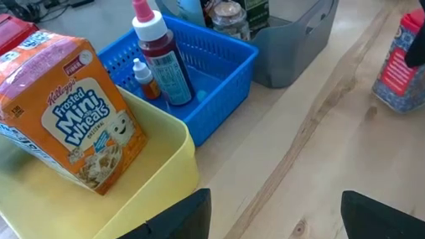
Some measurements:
The lateral and vertical move bringing the gripper in line with the tin at (406, 70) is 12.3 centimetres right and 4.3 centimetres up.
Aiming the end effector at the red-filled squeeze bottle at (162, 59) requires, in the camera image, a move up.
To grasp the grey tray at (296, 42), the jaws have to slide right.
